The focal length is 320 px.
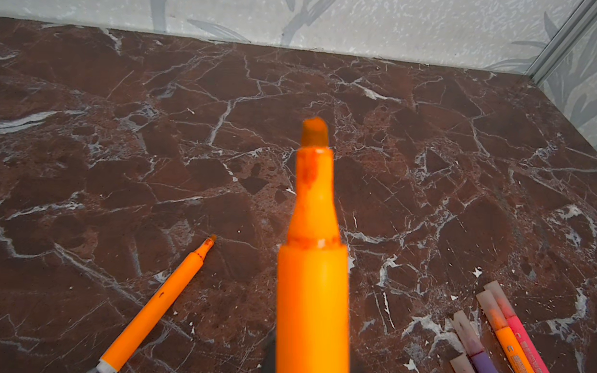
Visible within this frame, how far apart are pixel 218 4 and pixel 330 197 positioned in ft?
1.754

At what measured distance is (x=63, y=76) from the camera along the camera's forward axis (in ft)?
1.306

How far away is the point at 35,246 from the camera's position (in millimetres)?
281

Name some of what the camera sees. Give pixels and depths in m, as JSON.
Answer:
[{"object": "counter", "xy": [4, 142], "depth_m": 0.331}, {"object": "orange pen", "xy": [311, 290], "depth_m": 0.063}]

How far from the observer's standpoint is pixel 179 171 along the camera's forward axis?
0.355m

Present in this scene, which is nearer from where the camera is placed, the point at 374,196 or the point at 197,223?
the point at 197,223

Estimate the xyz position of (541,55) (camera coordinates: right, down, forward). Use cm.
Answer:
(55.9, -28.2, 70.8)

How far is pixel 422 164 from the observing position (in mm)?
446

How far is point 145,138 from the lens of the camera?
1.216ft

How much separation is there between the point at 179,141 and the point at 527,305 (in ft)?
1.399

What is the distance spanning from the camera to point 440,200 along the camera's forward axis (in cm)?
41.1

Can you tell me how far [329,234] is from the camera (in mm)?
65

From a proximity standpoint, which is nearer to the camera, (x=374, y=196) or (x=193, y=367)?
(x=193, y=367)

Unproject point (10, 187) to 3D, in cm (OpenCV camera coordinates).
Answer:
(-26.1, 0.0, 30.7)

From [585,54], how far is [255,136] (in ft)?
2.401

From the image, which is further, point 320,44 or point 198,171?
point 320,44

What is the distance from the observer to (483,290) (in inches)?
13.64

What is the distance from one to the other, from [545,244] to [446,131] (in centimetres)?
20.0
